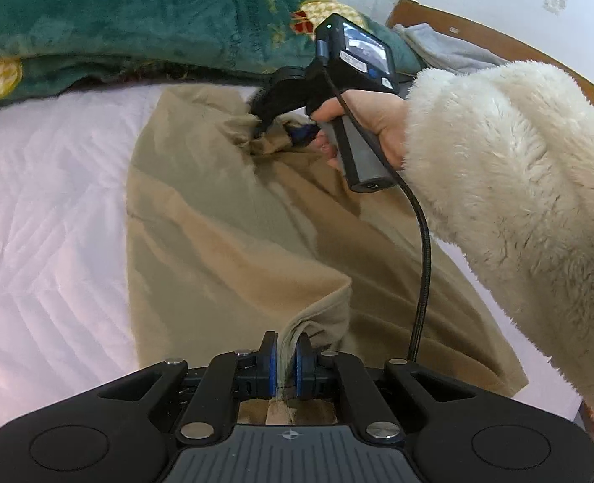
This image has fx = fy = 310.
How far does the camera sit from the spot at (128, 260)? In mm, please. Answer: 211 millimeters
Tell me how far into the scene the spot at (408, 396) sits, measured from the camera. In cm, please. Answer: 7.2 centimeters
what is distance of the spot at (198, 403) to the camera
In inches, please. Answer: 2.6 inches
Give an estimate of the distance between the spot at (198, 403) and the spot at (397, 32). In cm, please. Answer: 113.7 centimeters
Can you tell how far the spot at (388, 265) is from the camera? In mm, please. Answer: 290 millimeters
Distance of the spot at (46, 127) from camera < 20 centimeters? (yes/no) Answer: No
